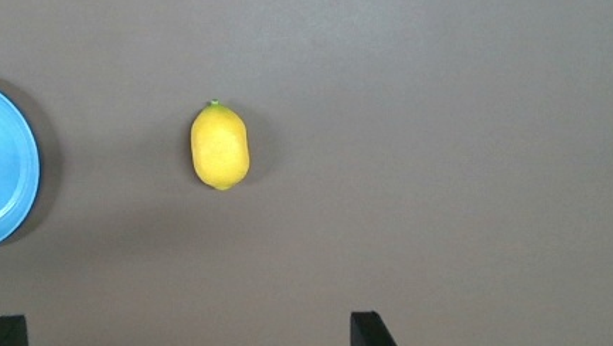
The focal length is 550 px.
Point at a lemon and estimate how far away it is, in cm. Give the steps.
Location: (220, 145)
Edge pixels: (220, 102), (220, 190)
Apparent span = 190 - 102 = 88 px
Real span ~ 9.1 cm
Depth = focal length * real span / apparent span = 550 * 9.1 / 88 = 56.9 cm
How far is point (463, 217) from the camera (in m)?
0.617
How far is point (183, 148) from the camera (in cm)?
61.9
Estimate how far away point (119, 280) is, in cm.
63.7
